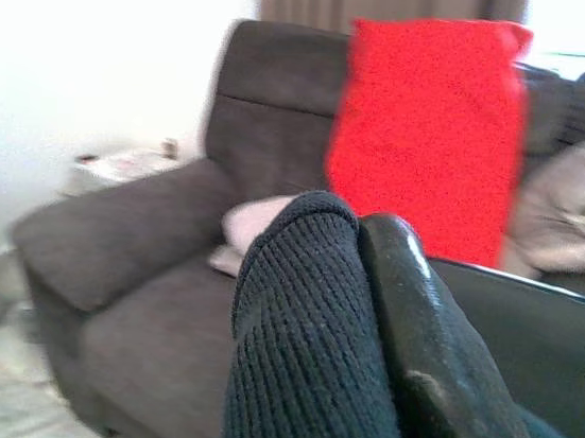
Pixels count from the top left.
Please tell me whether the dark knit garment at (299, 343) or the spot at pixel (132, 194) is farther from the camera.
spot at pixel (132, 194)

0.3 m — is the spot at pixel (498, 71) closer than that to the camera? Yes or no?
no

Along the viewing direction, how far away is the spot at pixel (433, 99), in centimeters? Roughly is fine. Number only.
84

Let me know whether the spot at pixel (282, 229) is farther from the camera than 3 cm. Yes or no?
yes

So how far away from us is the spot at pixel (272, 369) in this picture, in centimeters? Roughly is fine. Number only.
6

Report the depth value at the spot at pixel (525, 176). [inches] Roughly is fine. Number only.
34

